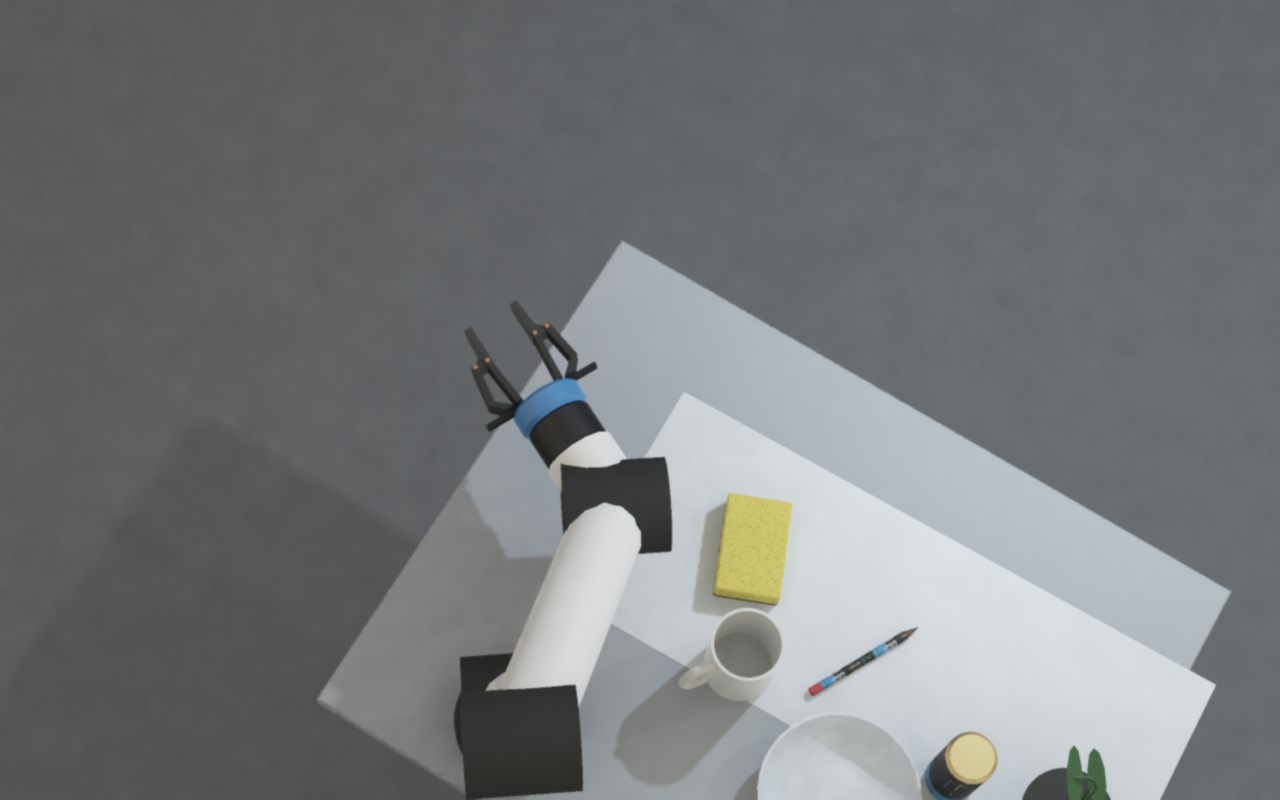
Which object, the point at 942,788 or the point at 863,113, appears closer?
the point at 942,788

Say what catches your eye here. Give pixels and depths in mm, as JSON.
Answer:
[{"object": "can", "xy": [961, 767], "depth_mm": 2283}, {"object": "sponge", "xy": [752, 549], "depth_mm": 2453}]

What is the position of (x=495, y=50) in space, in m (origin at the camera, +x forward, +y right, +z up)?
(3.407, -0.216, 0.523)

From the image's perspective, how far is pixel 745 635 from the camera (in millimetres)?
2450

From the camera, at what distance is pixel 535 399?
92.60 inches

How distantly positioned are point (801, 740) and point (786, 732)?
28mm

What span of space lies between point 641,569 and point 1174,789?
1015 millimetres

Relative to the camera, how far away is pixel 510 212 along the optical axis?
3322 millimetres

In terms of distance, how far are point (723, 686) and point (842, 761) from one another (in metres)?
0.153

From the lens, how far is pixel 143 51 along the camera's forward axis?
3378mm

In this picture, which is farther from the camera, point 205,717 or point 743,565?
point 205,717

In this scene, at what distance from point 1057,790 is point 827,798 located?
241mm

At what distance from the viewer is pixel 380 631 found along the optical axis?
7.992ft

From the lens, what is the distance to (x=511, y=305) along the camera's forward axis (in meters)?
2.419

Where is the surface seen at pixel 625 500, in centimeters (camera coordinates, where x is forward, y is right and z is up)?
(229.8, -1.5, -10.2)

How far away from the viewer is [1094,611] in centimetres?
248.2

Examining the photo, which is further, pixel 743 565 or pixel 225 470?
pixel 225 470

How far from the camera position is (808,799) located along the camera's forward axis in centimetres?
239.6
